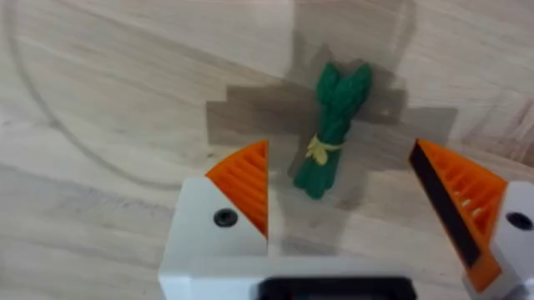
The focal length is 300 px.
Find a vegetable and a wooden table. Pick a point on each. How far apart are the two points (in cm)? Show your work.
Vegetable: at (332, 129), depth ≈ 21.1 cm
Wooden table: at (108, 99), depth ≈ 21.7 cm
Difference across the image ≈ 16.0 cm
Depth difference = 21.7 - 21.1 = 0.6 cm
Distance = √(difference across the image² + depth difference²) = √(16.0² + 0.6²) = 16.0 cm
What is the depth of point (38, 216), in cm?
25.6
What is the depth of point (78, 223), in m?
0.260
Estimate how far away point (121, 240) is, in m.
0.268
